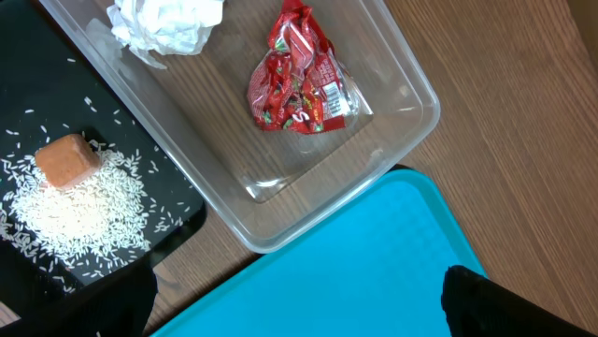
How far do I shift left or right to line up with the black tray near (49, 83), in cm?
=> To be in line with the black tray near (49, 83), the fingertips should slide 22.7 centimeters left.
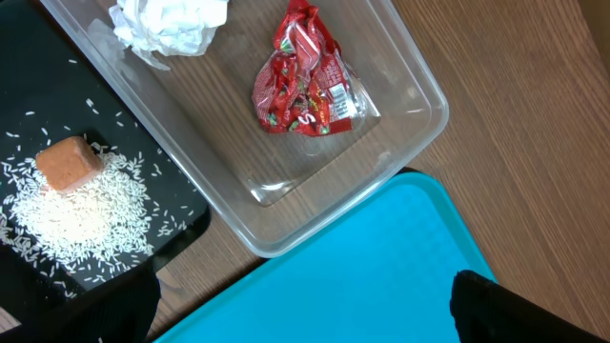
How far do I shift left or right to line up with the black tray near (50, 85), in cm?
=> To be in line with the black tray near (50, 85), the fingertips should slide 22.7 centimeters left.
